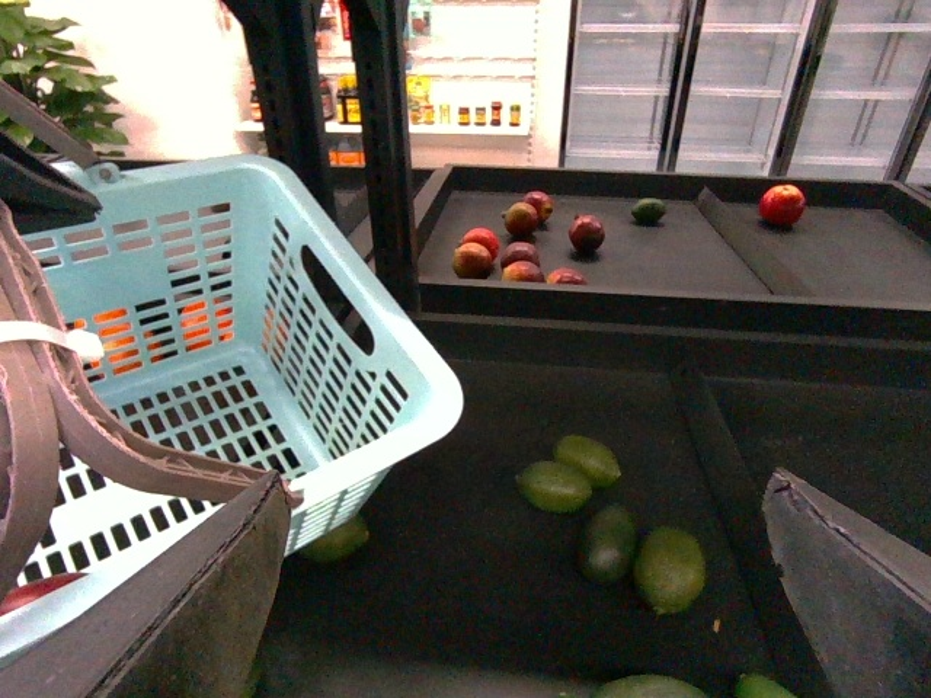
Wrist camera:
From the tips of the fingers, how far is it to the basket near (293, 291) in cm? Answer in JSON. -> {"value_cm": 40.3}
